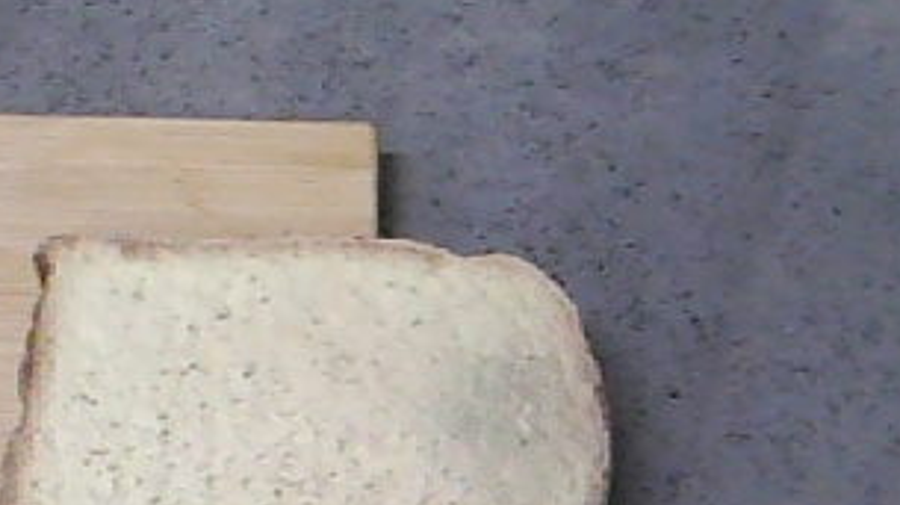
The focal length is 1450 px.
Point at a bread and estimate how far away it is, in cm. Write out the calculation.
Location: (302, 444)
Opposite edges: (10, 448), (609, 448)
Apparent span = 609 - 10 = 599 px
Physical span ≈ 13.7 cm
Depth = focal length × physical span / apparent span = 1450 × 13.7 / 599 = 33.2 cm
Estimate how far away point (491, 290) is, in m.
0.360
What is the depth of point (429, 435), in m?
0.334
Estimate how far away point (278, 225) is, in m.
0.399
